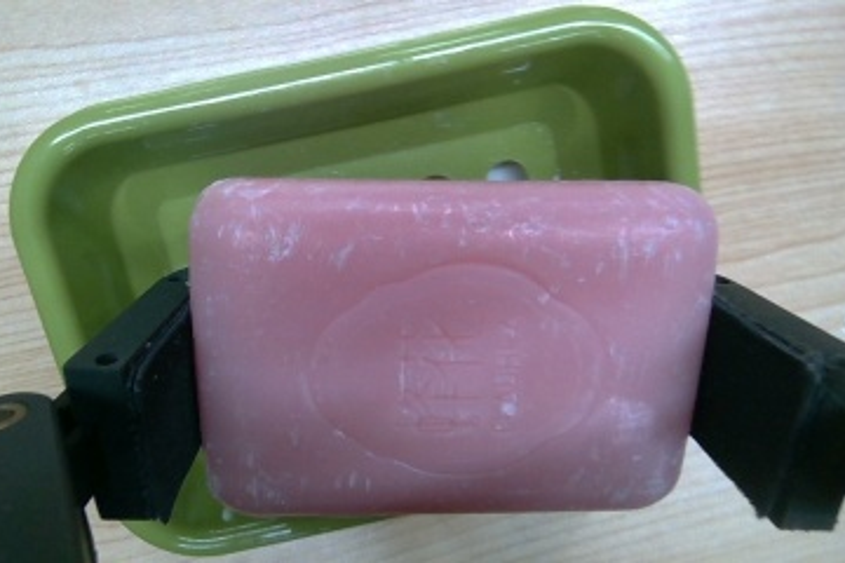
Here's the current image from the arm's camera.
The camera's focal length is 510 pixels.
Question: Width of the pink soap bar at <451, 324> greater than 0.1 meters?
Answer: No

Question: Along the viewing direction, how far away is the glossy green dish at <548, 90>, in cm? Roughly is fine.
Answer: 11

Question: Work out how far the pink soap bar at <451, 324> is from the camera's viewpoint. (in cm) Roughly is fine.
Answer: 7

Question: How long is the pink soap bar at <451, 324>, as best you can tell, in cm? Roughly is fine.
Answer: 7

